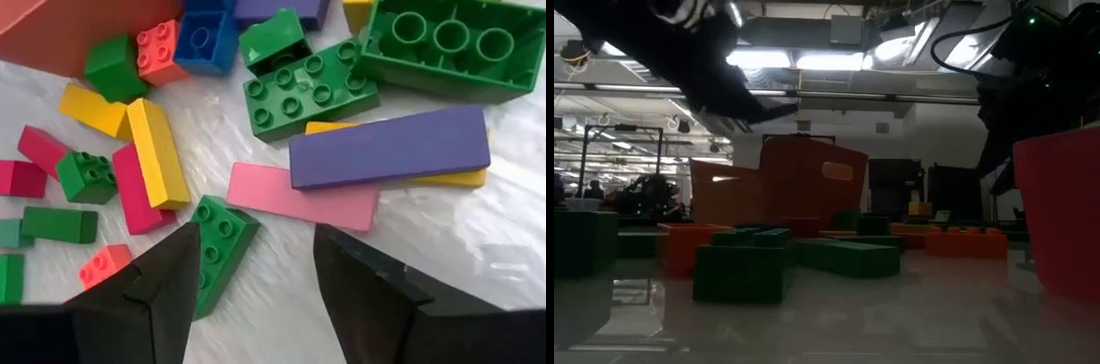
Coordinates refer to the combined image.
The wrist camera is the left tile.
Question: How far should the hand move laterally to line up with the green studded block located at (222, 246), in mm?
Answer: Something like 14 mm left.

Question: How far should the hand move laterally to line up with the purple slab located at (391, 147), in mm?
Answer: Something like 56 mm right.

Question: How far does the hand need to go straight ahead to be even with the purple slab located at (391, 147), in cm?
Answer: The purple slab located at (391, 147): 3.6 cm.

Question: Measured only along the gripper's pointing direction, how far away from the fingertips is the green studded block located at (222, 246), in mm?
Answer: Approximately 59 mm.

